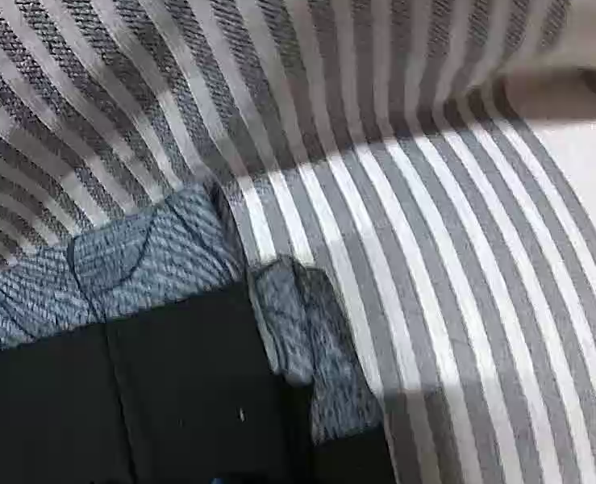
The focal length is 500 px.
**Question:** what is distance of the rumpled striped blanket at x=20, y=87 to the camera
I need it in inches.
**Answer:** 5.6 in

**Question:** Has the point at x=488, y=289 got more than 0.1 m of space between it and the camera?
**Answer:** Yes

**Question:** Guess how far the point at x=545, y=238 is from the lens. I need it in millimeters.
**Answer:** 177 mm

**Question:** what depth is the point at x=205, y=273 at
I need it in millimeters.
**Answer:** 131 mm

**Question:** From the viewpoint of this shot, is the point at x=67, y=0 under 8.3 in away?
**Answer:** Yes

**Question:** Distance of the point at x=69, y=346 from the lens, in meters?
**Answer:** 0.125 m

